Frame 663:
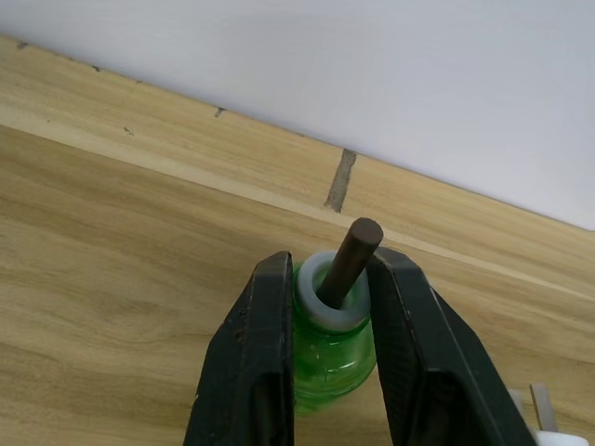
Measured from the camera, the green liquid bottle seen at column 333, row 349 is 9.2 cm away.
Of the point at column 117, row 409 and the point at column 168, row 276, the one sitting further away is the point at column 168, row 276.
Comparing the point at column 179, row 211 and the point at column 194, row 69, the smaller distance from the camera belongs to the point at column 179, row 211.
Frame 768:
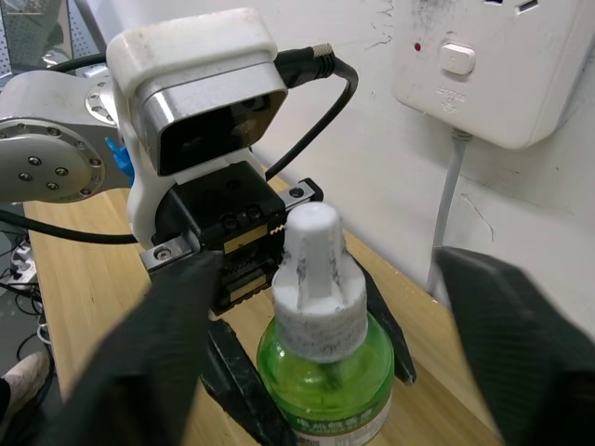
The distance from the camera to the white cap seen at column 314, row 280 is 9.6 cm.
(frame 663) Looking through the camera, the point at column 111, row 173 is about 18.8 cm away.
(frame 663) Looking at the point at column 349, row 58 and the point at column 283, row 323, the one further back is the point at column 349, row 58.
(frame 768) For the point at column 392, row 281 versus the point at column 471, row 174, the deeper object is the point at column 392, row 281.
